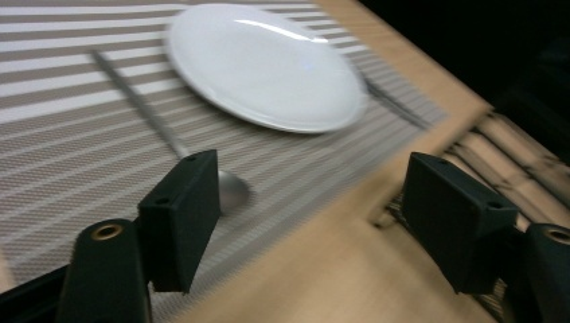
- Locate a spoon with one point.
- (144, 112)
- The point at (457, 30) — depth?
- 936mm
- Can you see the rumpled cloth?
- No
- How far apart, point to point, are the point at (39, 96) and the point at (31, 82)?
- 14mm
